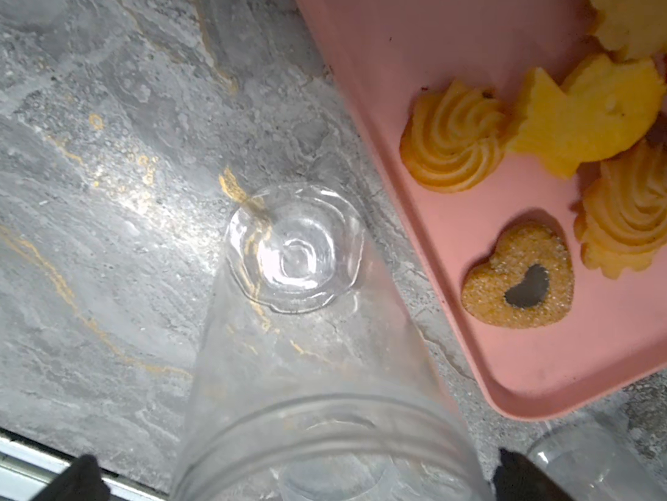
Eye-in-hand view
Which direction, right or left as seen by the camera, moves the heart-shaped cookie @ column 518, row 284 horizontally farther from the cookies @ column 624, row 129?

left

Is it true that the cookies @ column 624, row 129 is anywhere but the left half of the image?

yes

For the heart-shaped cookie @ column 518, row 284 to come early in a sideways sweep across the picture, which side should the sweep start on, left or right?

right

